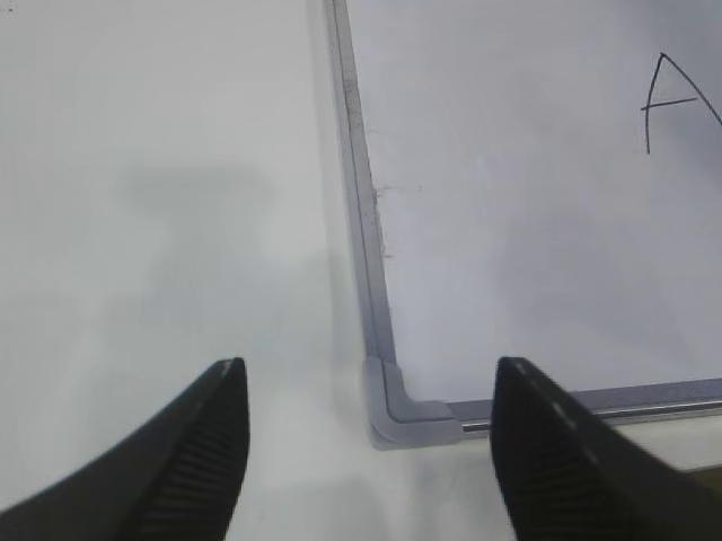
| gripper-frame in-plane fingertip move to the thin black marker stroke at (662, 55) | 22.4 cm right, then 5.9 cm up |
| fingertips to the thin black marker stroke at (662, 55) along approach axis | 35.0 cm |
